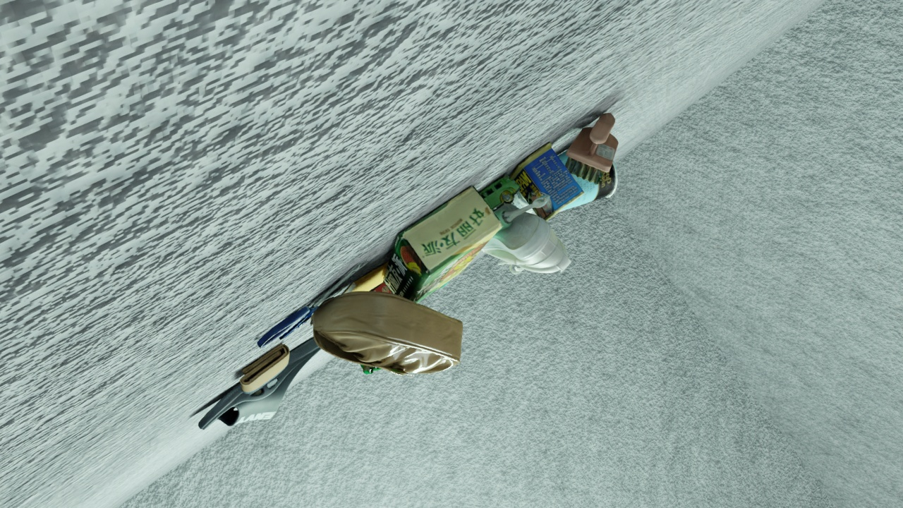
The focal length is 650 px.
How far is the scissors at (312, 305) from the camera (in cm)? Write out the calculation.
Edges: (258, 347), (365, 265)
Physical span across the view ~ 16.7 cm
Apparent span = sqrt((365 - 258)**2 + (347 - 265)**2) = 135 px
Depth = focal length * physical span / apparent span = 650 * 16.7 / 135 = 80.4 cm
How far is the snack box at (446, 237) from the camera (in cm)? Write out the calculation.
Edges: (377, 291), (493, 213)
Physical span across the view ~ 18.6 cm
Apparent span = sqrt((493 - 377)**2 + (291 - 213)**2) = 140 px
Depth = focal length * physical span / apparent span = 650 * 18.6 / 140 = 86.4 cm
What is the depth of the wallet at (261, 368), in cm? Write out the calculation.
Edges: (240, 385), (290, 352)
Physical span across the view ~ 9.4 cm
Apparent span = sqrt((290 - 240)**2 + (385 - 352)**2) = 60 px
Depth = focal length * physical span / apparent span = 650 * 9.4 / 60 = 101.8 cm
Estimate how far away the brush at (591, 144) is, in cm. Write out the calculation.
Edges: (600, 115), (600, 183)
Physical span across the view ~ 9.9 cm
Apparent span = 183 - 115 = 68 px
Depth = focal length * physical span / apparent span = 650 * 9.9 / 68 = 94.6 cm
